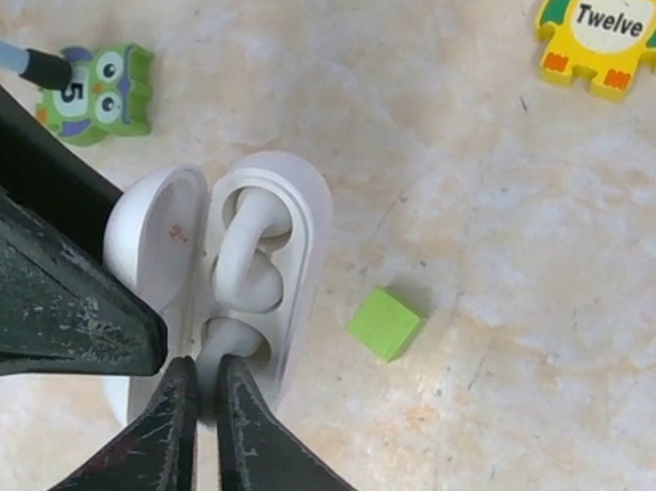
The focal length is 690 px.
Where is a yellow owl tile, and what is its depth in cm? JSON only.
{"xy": [608, 23], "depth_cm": 28.3}
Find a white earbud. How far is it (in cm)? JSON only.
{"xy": [246, 278], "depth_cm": 13.7}
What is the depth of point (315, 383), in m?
0.347
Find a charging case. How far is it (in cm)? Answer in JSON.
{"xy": [171, 220], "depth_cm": 13.2}
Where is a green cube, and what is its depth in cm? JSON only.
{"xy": [387, 324], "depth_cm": 30.8}
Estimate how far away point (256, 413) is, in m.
0.108
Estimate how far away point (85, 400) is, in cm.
40.4
